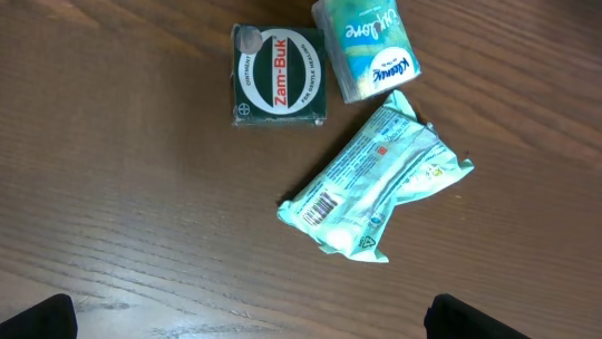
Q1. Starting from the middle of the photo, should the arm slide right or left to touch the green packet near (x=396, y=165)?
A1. right

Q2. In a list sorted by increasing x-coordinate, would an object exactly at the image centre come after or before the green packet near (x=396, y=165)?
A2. before

